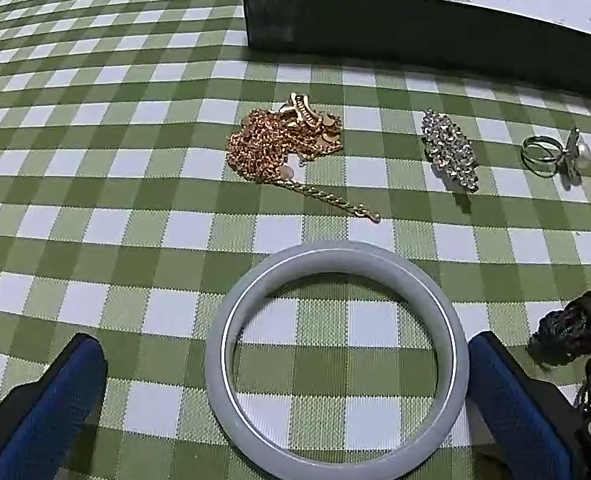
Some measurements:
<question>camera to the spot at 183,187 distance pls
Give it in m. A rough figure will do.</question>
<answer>0.15 meters.</answer>
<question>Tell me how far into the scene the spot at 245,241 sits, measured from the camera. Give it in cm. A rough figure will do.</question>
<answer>14 centimeters.</answer>
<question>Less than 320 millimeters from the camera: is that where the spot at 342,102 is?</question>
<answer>Yes.</answer>
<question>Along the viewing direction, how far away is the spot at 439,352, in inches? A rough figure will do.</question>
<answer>5 inches.</answer>
